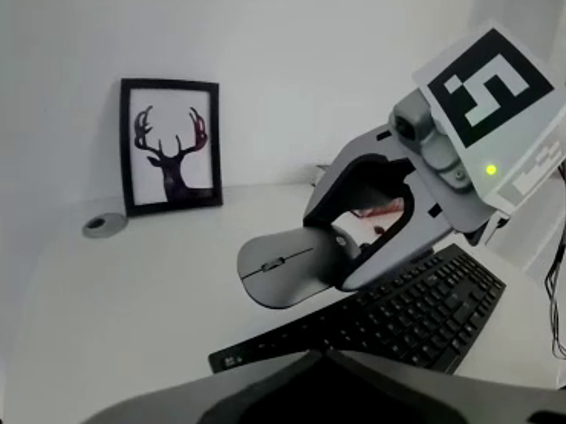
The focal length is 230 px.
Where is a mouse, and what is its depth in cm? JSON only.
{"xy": [291, 267], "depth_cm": 16.2}
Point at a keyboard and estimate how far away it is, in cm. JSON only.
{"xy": [427, 313], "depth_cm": 24.2}
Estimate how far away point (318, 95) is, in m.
0.446
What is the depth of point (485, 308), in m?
0.271
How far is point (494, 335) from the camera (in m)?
0.245
